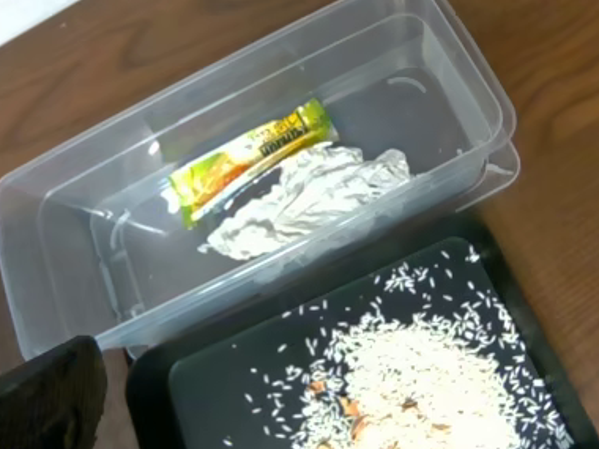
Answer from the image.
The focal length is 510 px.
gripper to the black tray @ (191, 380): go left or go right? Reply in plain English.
left
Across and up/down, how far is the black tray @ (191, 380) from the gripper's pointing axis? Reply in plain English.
The gripper should go 11.8 cm to the left and 20.9 cm down.
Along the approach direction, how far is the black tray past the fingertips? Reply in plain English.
Something like 21.3 cm.
